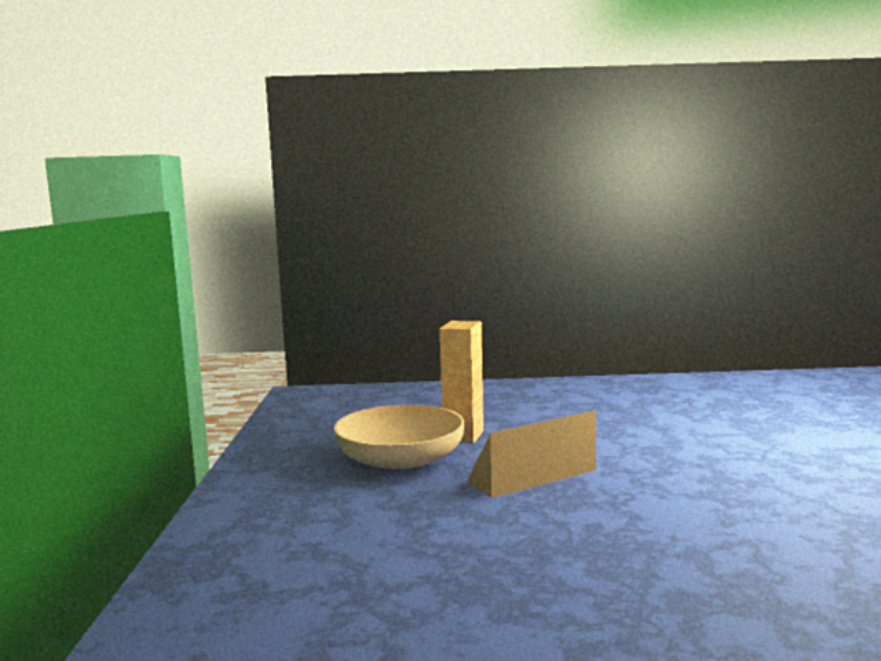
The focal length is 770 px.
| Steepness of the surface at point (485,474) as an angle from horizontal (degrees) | 90 |
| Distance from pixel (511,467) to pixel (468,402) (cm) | 19 |
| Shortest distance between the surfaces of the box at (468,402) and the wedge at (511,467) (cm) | 12 |
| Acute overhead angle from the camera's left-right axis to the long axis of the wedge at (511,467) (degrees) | 29 |
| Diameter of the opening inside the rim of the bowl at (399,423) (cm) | 17 |
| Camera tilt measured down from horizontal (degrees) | 11 |
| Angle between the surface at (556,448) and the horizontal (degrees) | 90 |
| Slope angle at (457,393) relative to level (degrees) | 90 |
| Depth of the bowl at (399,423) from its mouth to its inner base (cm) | 5 |
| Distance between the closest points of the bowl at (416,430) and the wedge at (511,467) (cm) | 5 |
